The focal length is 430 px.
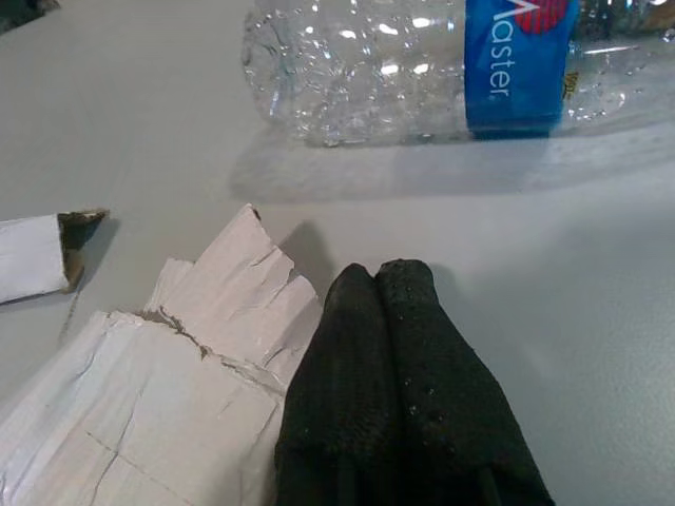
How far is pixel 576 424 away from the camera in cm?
7.8

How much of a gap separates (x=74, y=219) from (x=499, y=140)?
153 millimetres

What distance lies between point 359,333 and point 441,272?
0.043 m

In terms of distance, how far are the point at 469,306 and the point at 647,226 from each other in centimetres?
4.5

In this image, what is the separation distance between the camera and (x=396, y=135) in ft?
0.444

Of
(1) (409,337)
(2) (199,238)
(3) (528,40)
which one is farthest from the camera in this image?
(2) (199,238)

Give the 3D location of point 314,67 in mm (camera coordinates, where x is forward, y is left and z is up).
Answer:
(121, 7, 53)

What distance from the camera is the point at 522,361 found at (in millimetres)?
87

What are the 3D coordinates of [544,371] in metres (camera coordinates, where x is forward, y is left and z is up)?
(0.085, -0.040, -0.023)

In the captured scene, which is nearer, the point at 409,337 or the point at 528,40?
the point at 409,337

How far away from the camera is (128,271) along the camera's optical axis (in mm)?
148

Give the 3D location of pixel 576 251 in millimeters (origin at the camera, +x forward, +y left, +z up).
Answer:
(99, -55, 1)

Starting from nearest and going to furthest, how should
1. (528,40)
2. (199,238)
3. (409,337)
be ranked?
(409,337) < (528,40) < (199,238)

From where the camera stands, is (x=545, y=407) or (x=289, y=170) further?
(x=289, y=170)

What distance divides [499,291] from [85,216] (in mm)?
153

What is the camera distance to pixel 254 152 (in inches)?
6.60

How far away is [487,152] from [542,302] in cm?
5.2

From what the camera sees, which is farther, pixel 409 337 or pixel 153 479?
pixel 153 479

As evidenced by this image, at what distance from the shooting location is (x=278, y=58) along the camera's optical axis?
0.122 meters

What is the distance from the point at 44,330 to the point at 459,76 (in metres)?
0.152

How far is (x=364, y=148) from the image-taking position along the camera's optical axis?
5.78 inches

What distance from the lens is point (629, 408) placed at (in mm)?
78

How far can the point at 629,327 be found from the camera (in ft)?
0.282
